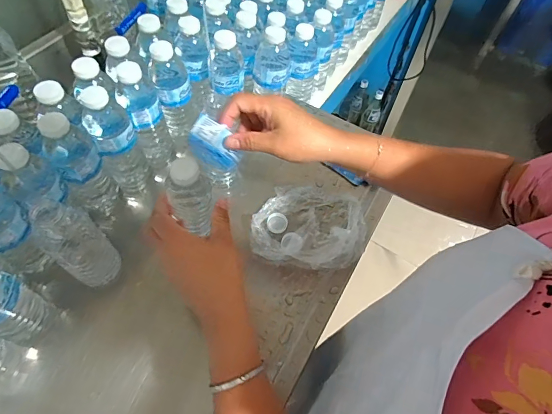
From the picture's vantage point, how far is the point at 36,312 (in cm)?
48.0

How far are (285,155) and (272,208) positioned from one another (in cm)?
20.6

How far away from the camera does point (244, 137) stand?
38.5cm

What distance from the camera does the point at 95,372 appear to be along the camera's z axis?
18.49 inches

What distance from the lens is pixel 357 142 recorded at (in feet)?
1.268

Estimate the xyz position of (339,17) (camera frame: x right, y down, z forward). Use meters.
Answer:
(0.126, -0.379, 0.711)

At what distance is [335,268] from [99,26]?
57.7 cm

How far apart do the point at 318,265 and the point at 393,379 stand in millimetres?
288

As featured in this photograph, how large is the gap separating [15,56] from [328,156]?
47.2 cm

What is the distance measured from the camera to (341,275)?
53.2cm

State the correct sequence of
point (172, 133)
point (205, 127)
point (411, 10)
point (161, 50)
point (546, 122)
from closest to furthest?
point (205, 127) < point (161, 50) < point (172, 133) < point (411, 10) < point (546, 122)

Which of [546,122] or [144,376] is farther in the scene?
[546,122]

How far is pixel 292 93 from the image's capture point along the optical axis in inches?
28.10

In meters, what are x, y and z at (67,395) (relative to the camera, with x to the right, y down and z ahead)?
(-0.248, 0.223, 0.451)

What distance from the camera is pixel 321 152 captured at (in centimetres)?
38.1

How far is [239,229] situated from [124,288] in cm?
18.6

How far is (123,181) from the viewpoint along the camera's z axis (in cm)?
58.1

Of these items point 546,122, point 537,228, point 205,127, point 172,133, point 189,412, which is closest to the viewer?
point 537,228

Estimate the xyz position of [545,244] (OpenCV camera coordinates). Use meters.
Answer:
(0.183, 0.025, 0.244)

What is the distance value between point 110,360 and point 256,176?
0.330 metres

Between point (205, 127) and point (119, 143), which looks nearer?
point (205, 127)

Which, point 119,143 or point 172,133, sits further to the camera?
point 172,133

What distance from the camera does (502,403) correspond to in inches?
7.52
